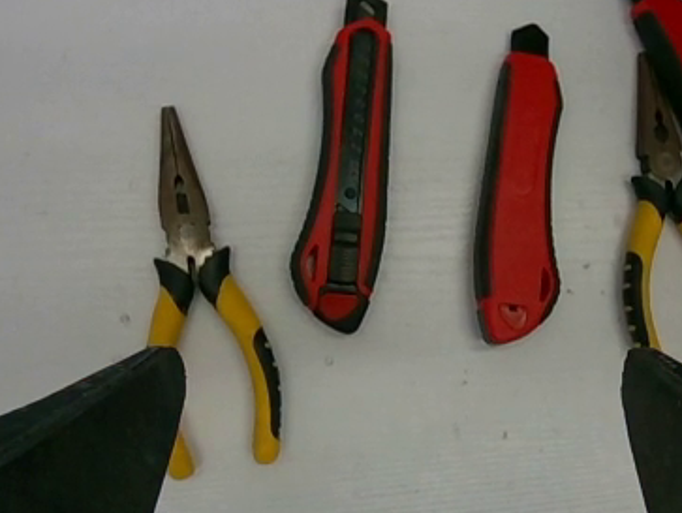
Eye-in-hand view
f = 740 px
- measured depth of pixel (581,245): 0.35m.
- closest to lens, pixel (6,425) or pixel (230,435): Pixel (6,425).
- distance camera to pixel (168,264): 0.33m.
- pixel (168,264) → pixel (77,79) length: 0.09m.
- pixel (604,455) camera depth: 0.34m.
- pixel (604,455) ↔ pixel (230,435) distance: 0.18m.
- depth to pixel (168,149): 0.34m.
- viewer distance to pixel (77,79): 0.35m.
